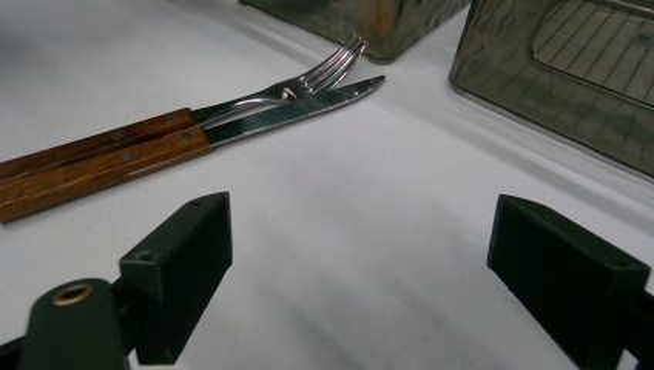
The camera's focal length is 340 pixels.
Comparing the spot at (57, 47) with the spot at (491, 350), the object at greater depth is the spot at (57, 47).
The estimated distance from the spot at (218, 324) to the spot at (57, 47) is 0.24 meters.
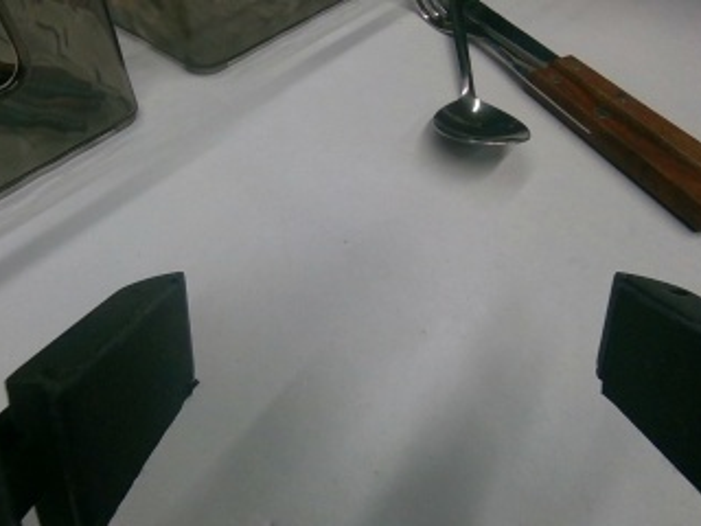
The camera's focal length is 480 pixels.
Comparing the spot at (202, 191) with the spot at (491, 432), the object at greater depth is the spot at (202, 191).
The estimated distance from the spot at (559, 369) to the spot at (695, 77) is 0.19 meters.
